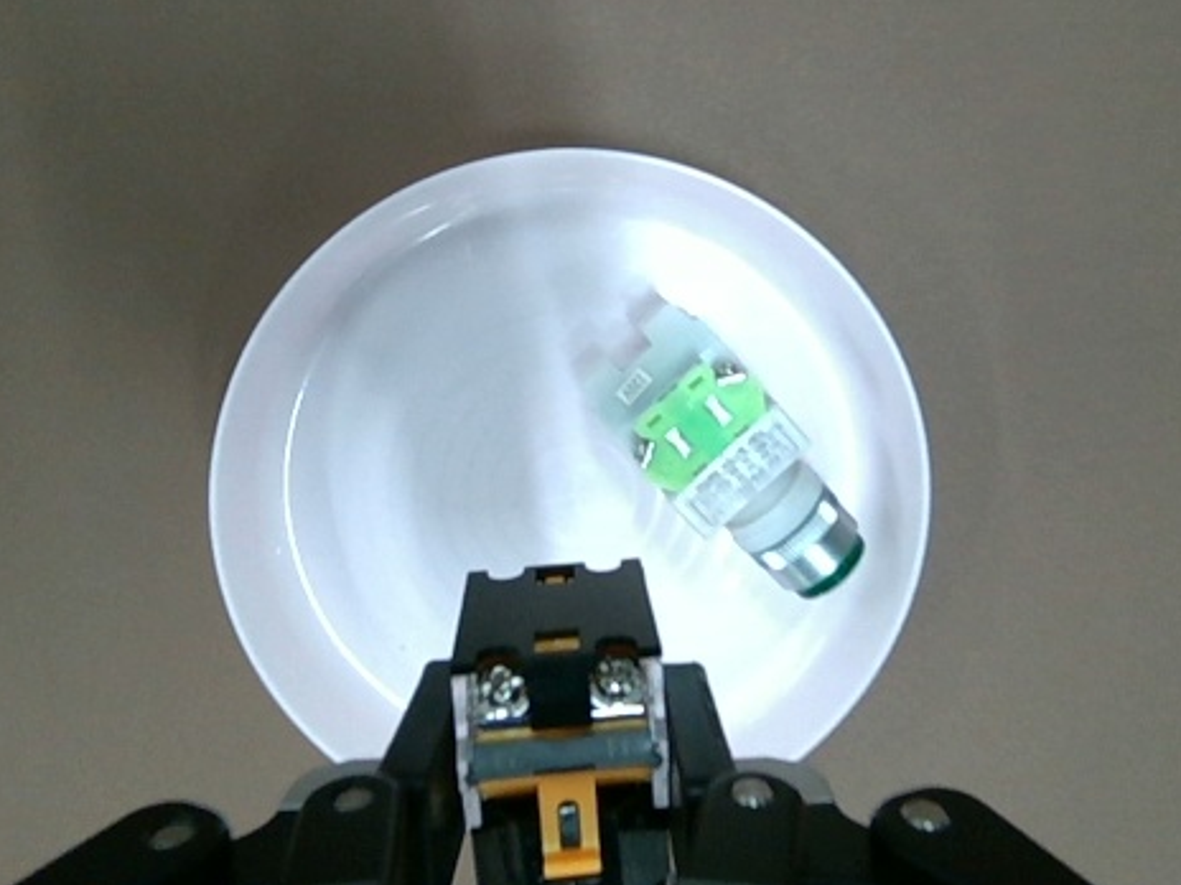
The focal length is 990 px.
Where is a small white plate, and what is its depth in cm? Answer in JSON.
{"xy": [408, 441], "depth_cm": 26.0}
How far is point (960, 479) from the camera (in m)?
0.276
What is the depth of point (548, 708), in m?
0.128
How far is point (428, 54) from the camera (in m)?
0.247
